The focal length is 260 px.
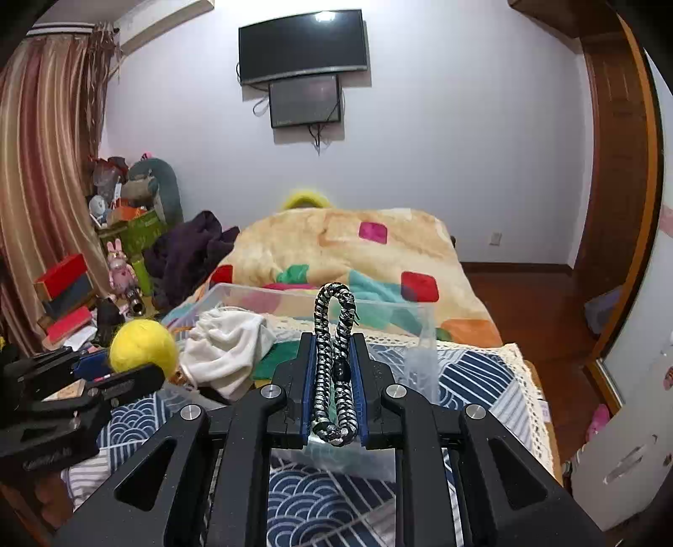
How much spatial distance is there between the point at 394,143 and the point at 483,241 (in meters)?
0.87

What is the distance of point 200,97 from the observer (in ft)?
3.97

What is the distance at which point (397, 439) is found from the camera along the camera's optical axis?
0.07 m

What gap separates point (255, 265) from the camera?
68.1cm

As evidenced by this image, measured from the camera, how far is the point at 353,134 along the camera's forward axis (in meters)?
1.30

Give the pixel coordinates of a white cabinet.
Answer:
(623, 459)

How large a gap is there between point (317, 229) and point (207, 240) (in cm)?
34.6

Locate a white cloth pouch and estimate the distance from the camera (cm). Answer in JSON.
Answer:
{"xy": [227, 343], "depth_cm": 20.6}

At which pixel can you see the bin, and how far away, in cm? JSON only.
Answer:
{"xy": [425, 333], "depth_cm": 23.2}

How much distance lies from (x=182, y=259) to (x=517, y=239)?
1962 millimetres

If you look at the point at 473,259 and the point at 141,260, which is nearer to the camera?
the point at 141,260

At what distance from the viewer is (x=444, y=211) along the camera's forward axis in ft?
4.81

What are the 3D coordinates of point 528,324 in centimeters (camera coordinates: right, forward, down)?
(111.9, 112.5, 24.9)

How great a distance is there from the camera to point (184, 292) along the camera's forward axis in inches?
27.66

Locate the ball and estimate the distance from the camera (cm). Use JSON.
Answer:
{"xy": [141, 345], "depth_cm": 12.1}

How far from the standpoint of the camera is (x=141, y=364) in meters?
0.12

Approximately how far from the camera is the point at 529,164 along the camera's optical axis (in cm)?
120.3

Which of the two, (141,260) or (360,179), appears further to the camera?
(360,179)

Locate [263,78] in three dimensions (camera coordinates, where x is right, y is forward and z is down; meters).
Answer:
(-0.366, 1.098, -1.129)

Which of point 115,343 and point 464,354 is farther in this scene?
point 464,354

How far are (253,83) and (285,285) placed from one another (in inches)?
51.48
